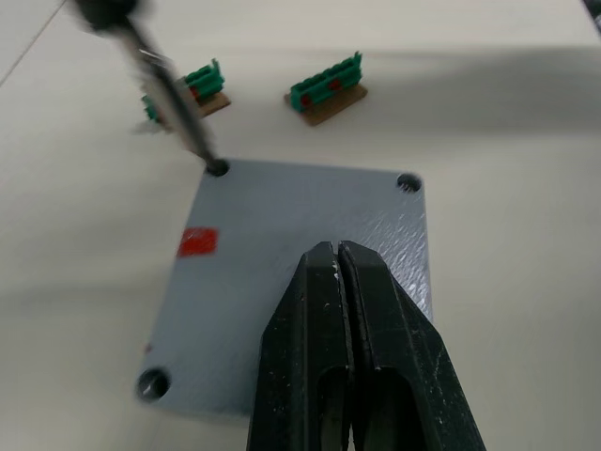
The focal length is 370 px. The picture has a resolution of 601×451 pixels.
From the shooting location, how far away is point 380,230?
0.106 metres

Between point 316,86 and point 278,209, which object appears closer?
point 278,209

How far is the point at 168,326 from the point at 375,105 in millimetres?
194

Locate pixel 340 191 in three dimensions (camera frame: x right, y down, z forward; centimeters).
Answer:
(1.2, -1.0, 11.4)

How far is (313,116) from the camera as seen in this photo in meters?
0.227

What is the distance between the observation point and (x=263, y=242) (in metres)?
0.104

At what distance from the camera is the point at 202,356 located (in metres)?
0.087

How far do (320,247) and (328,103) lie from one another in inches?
6.13

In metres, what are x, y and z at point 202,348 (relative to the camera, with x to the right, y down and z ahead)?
(-0.023, 0.030, 0.088)

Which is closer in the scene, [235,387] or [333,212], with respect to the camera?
[235,387]

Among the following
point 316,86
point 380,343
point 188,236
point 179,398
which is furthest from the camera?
point 316,86

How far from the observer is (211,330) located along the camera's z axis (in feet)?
0.298

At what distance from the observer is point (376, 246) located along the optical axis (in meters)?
0.103

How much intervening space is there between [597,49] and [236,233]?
1.034ft

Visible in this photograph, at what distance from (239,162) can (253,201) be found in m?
0.016

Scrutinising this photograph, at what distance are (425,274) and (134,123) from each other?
0.206 metres

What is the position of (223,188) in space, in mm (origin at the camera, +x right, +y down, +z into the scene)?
(-23, -11, 113)

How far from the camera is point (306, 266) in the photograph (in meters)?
0.089

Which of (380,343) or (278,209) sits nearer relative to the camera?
(380,343)

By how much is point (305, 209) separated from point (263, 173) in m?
0.019

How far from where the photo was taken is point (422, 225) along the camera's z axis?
110 millimetres

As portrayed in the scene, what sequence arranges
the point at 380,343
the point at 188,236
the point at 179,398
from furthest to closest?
1. the point at 188,236
2. the point at 179,398
3. the point at 380,343

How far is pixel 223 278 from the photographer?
3.86 inches
